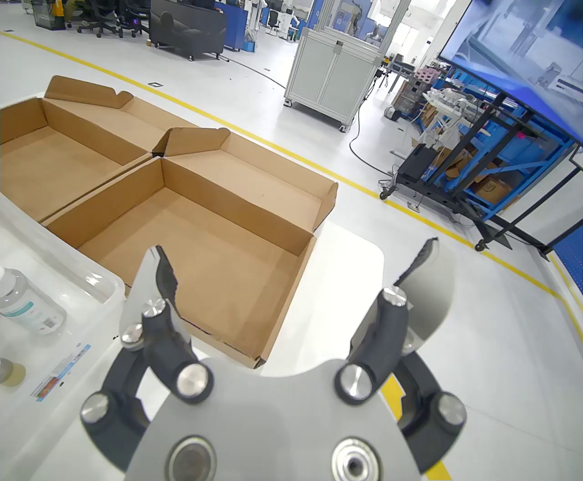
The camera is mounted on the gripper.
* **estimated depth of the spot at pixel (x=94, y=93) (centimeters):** 52
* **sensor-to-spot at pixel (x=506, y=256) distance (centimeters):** 178
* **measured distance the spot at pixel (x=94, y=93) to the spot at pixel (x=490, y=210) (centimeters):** 284
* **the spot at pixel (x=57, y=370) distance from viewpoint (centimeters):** 18
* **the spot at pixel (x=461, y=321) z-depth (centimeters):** 118
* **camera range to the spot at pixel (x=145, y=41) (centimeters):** 304
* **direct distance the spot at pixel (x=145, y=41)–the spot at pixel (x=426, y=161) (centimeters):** 412
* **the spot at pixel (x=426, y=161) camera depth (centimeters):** 167
